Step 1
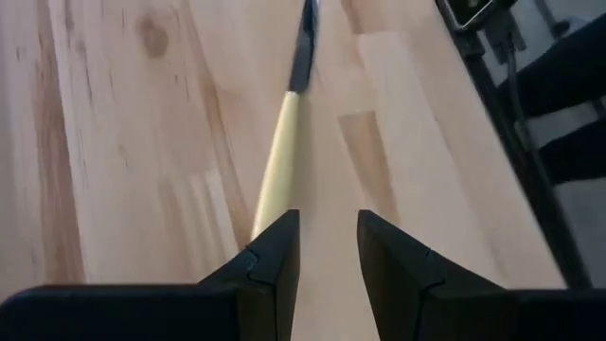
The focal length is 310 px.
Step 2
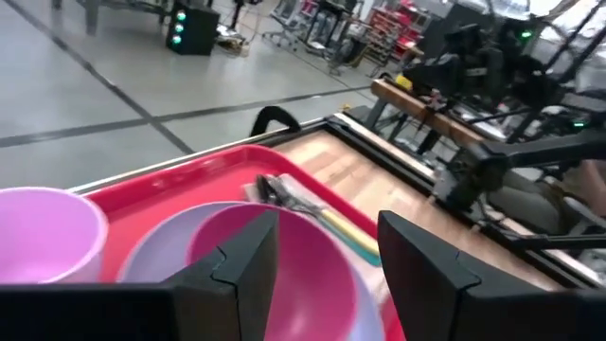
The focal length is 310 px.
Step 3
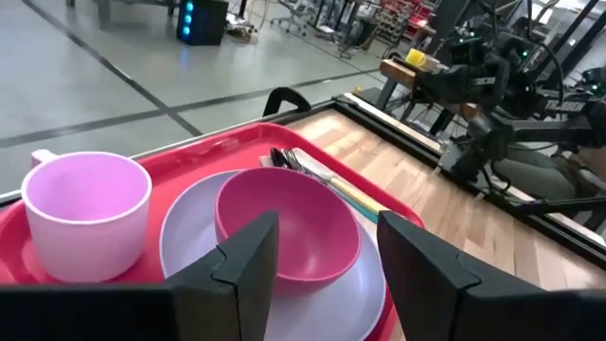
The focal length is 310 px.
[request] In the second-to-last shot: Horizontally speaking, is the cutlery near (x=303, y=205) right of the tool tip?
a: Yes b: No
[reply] b
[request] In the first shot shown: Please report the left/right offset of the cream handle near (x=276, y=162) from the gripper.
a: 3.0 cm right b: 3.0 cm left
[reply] b
